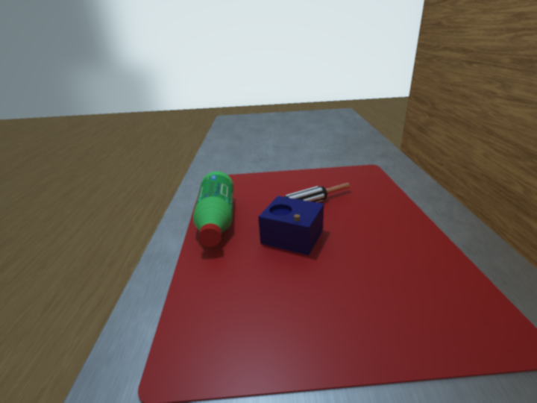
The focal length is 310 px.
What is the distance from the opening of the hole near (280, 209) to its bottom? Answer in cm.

~0.8 centimeters

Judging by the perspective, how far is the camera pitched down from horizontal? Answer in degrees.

~29°

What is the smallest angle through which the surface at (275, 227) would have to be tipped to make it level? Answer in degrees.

~90°

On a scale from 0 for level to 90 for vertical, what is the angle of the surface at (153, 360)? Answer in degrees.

~0°

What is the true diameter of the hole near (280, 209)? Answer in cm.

~3.3 centimeters

